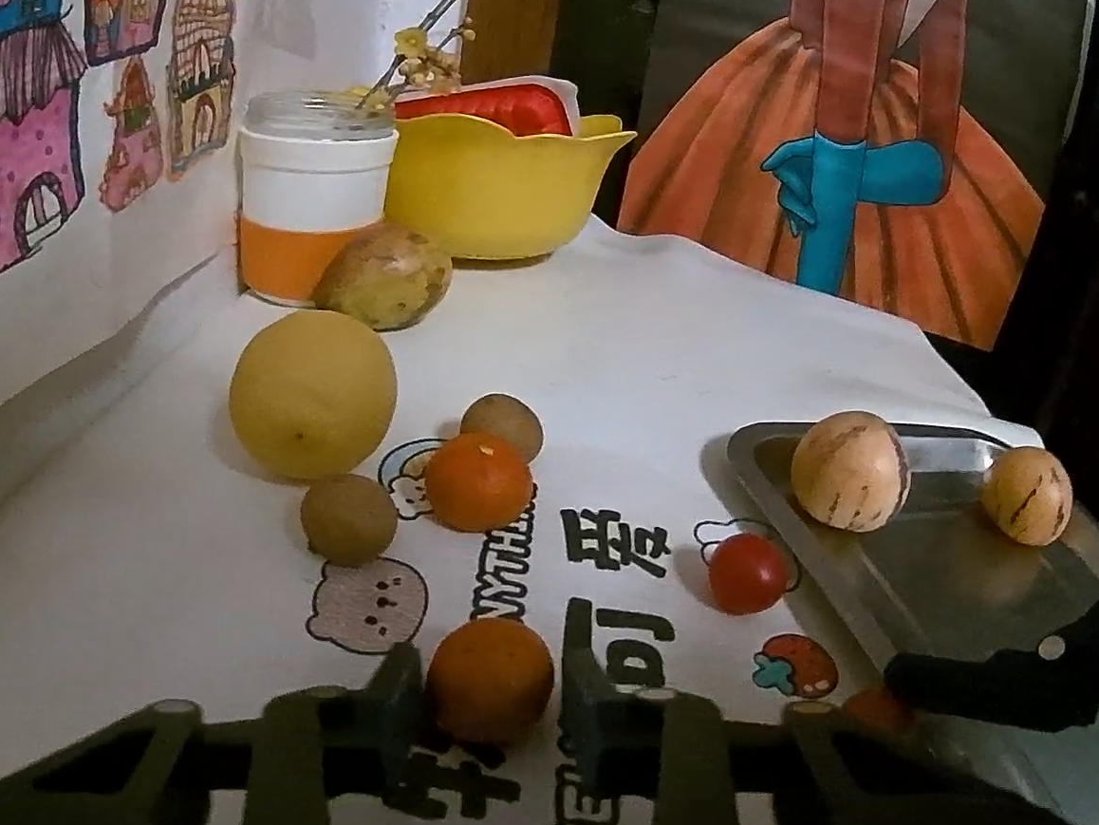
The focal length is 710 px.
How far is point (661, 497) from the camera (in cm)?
25.6
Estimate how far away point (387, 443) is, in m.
0.260
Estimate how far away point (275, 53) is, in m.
0.328
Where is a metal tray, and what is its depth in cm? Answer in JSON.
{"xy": [950, 587], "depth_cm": 23.0}
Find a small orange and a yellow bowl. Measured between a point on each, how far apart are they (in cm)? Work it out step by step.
Small orange: pixel (490, 679), depth ~ 14.8 cm
Yellow bowl: pixel (499, 188), depth ~ 38.3 cm
Gap across the image ~ 21.9 cm
Depth gap = 38.3 - 14.8 = 23.5 cm
Distance = sqrt(gap across the image**2 + depth gap**2) = sqrt(21.9**2 + 23.5**2) = 32.1 cm
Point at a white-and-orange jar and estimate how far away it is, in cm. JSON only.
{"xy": [314, 212], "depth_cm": 32.3}
